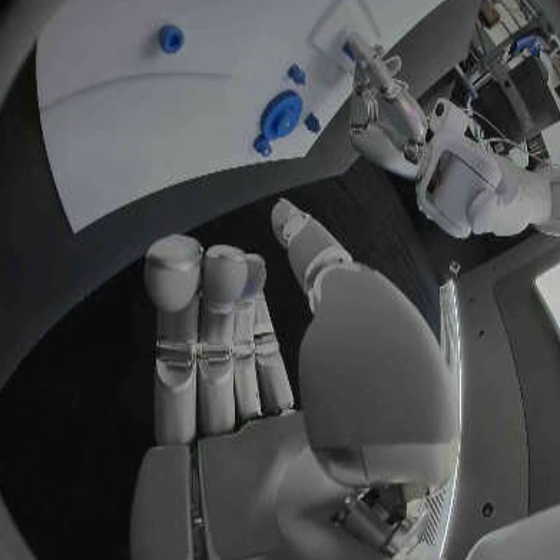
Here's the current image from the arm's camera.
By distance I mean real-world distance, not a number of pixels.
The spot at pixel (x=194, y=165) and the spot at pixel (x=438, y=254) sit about 2.8 m from each other.
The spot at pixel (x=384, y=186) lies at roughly 1.9 m from the camera.
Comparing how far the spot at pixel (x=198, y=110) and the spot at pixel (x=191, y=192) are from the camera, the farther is the spot at pixel (x=191, y=192).
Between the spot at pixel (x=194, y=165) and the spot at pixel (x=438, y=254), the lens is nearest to the spot at pixel (x=194, y=165).
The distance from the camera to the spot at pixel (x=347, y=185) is 1.4 m.
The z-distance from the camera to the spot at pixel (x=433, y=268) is 2.0 m.
